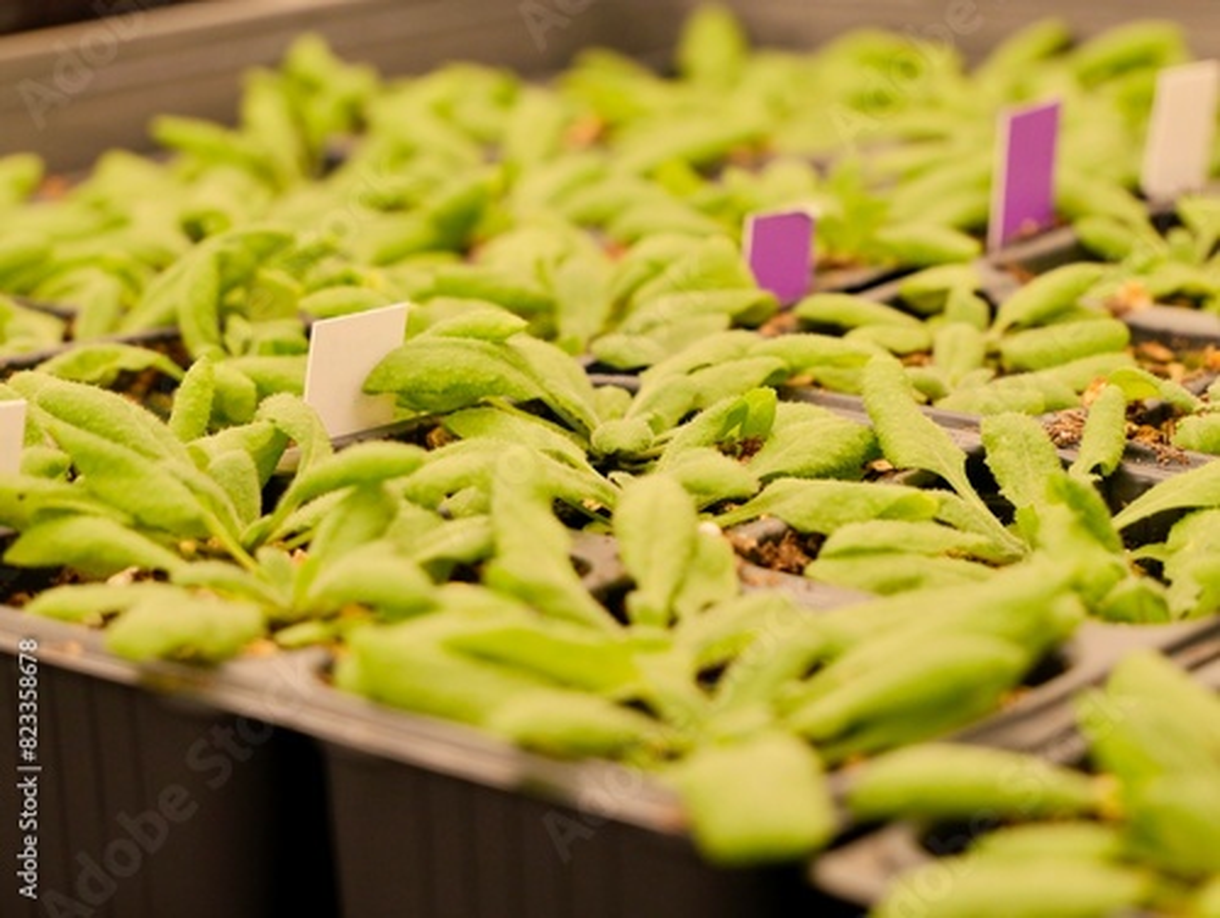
[INFO] the white plastic plant label located at (352,367) observed depth (m): 0.476
[INFO] the second purple label tag located at (1023,174) observed depth (m): 0.598
[INFO] the spot at pixel (686,257) observed depth (m): 0.545
[INFO] the spot at pixel (838,570) observed depth (m): 0.423
[INFO] the spot at pixel (240,394) observed depth (m): 0.482
[INFO] the spot at pixel (142,738) observed depth (m): 0.414
[INFO] point-to-point distance the second purple label tag located at (1023,174)–the spot at pixel (686,257) (m): 0.091
